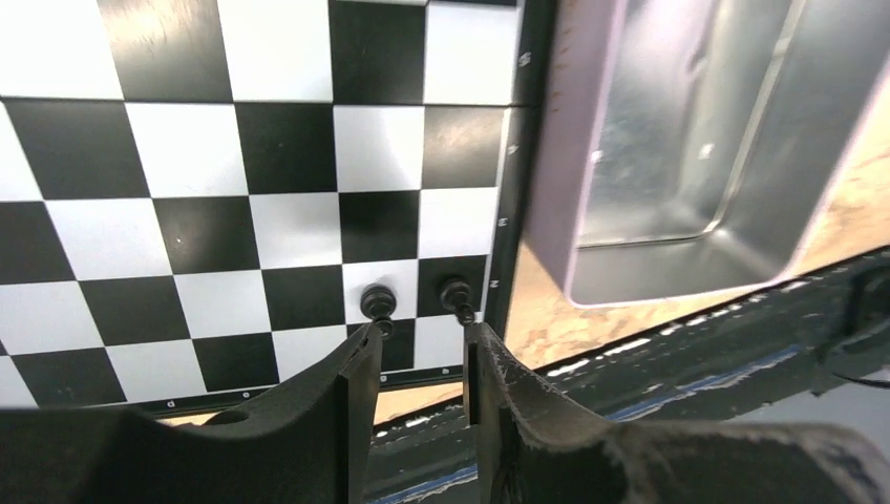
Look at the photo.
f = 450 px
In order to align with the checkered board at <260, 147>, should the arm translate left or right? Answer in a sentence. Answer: To grasp the checkered board at <260, 147>, the jaws have to slide left.
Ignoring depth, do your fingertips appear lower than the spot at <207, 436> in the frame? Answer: No.
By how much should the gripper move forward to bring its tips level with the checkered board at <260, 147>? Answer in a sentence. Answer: In the gripper's forward direction, the gap from the tips to the checkered board at <260, 147> measures 5.0 centimeters.
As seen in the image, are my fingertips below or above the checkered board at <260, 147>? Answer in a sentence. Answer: The fingertips appear below the checkered board at <260, 147> in the image.
